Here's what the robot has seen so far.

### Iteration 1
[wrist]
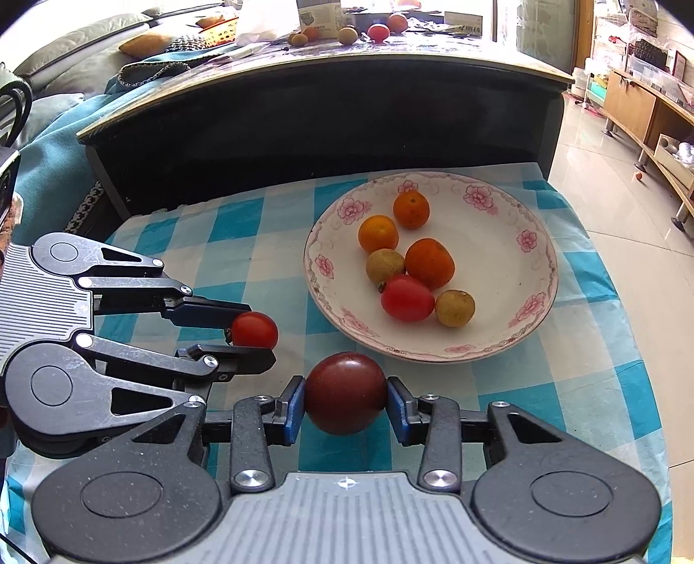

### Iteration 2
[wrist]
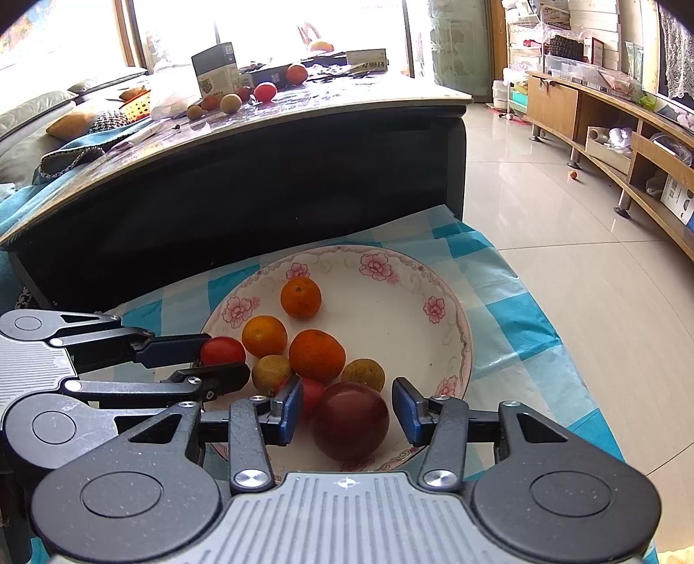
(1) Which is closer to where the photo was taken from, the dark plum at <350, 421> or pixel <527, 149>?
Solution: The closer one is the dark plum at <350, 421>.
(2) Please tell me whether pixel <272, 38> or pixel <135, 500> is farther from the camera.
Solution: Pixel <272, 38> sits farther back.
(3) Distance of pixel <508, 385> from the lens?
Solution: 7.3 inches from the camera.
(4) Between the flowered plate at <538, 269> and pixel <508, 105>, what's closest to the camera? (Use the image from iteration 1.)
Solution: The flowered plate at <538, 269>.
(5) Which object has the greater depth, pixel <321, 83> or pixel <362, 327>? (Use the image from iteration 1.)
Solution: The farther one is pixel <321, 83>.
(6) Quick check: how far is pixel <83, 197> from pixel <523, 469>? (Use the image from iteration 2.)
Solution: They're about 15.5 inches apart.
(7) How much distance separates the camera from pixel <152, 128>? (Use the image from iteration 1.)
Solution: About 11.9 inches.
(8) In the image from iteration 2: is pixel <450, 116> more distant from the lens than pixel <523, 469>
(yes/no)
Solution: Yes.
